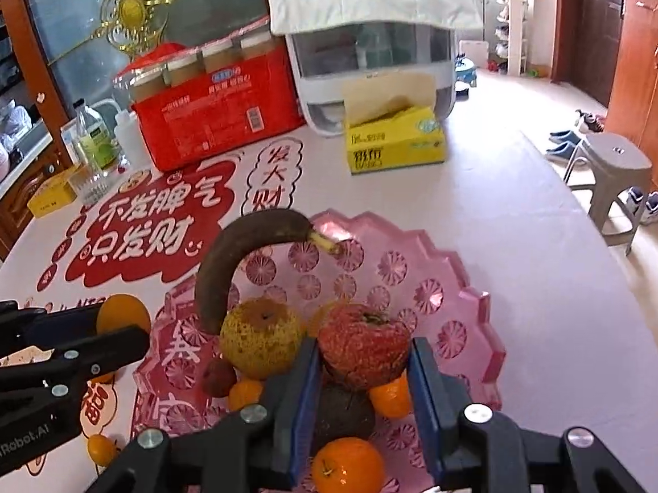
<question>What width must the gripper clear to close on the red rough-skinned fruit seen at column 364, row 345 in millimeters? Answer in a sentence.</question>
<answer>The red rough-skinned fruit seen at column 364, row 345 has a width of 31 millimeters.</answer>
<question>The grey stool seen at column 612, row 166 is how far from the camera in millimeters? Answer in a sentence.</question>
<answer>Relative to the camera, the grey stool seen at column 612, row 166 sits at a depth of 949 millimeters.</answer>
